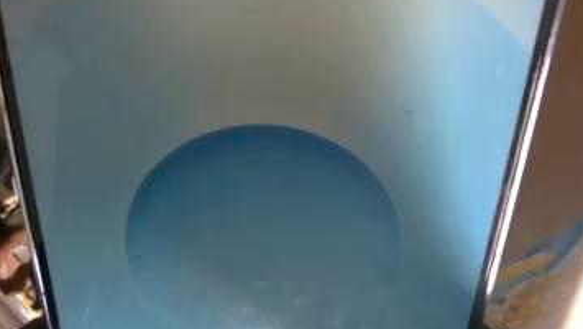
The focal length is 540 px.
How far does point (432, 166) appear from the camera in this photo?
7.8 cm

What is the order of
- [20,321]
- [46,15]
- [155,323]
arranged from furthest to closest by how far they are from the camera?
[20,321]
[155,323]
[46,15]

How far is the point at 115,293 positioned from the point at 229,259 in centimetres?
2.0

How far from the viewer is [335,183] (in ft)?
0.260

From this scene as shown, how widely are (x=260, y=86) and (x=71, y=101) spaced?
1.04 inches

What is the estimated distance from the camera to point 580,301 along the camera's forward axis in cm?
270.1

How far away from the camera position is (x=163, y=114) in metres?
0.074

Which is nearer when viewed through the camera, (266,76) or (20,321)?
(266,76)

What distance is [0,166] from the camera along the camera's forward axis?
157.1 cm

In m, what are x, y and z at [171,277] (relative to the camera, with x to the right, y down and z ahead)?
(-0.019, 0.018, 0.085)

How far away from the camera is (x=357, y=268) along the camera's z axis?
0.085 meters

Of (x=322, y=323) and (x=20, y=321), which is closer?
(x=322, y=323)

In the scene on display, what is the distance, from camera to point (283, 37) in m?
0.070

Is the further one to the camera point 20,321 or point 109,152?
point 20,321

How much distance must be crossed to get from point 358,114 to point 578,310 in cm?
303.5

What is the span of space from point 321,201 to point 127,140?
0.030 metres

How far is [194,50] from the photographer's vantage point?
7.1 centimetres

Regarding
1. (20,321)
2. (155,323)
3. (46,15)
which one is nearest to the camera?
(46,15)

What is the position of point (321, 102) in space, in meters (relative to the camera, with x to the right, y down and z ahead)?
(0.004, -0.009, 0.074)

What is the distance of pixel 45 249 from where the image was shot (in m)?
0.081

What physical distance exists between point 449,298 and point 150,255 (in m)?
0.048

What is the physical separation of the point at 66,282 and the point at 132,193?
0.78 inches

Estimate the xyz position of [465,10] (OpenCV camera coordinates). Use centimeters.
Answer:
(2.2, -2.0, 7.0)
